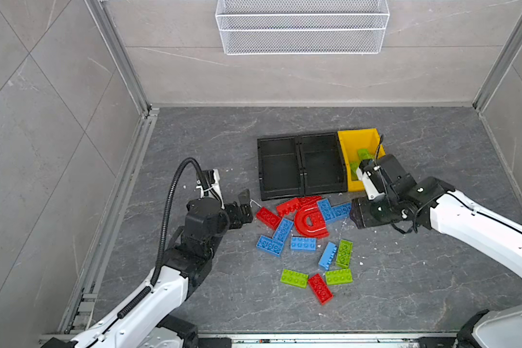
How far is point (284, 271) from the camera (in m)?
0.862
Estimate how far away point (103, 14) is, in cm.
96.7
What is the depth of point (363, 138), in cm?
106.6
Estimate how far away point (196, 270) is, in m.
0.617
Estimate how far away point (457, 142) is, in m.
1.143
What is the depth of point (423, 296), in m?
0.833
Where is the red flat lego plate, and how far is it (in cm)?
(273, 220), 93.5 cm
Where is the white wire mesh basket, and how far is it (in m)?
(247, 26), 0.903 m
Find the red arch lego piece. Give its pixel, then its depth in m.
(310, 221), 0.946 m
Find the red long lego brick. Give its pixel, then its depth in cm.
(291, 207), 95.9 cm
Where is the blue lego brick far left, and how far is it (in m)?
(268, 244), 0.898 m
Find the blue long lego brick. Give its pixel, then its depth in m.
(282, 231), 0.919 m
